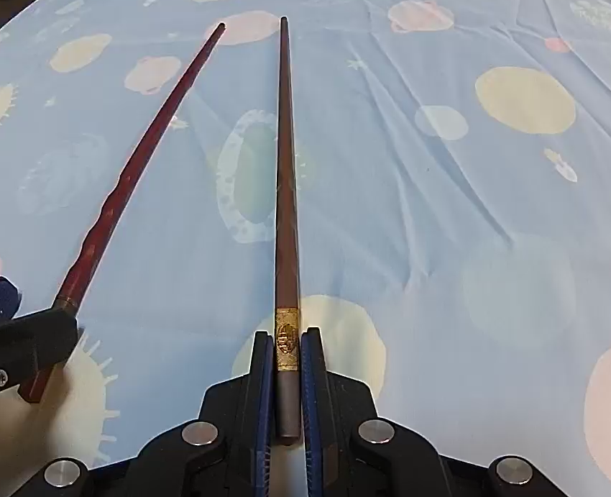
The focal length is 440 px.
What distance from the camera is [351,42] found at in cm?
22.7

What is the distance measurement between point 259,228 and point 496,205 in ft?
0.282

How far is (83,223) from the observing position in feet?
0.548

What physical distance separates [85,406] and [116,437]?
0.016 meters

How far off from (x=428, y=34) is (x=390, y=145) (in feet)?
0.332

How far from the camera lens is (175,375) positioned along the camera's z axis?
126mm

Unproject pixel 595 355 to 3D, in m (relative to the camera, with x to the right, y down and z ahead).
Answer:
(0.089, 0.033, 0.114)

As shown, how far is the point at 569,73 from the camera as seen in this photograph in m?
0.198

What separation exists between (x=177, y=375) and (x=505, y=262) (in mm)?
110

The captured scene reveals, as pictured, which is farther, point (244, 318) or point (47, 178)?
point (47, 178)

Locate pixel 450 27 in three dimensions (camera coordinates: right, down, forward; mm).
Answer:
(87, -129, 230)

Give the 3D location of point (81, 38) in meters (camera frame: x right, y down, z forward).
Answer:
(-0.172, -0.162, 0.286)

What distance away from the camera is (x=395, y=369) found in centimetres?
12.1

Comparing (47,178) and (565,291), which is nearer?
(565,291)

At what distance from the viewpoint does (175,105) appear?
0.681 feet

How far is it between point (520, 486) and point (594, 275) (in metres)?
0.096

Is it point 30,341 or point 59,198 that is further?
point 59,198

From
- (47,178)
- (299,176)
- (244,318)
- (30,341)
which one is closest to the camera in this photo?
(30,341)

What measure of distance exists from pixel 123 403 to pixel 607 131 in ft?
0.745

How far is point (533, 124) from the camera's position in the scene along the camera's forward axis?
17.5 cm

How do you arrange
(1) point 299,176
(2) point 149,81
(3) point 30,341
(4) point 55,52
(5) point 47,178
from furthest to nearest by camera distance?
(4) point 55,52 → (2) point 149,81 → (5) point 47,178 → (1) point 299,176 → (3) point 30,341

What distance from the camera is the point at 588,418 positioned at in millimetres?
103

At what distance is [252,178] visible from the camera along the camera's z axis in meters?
0.171
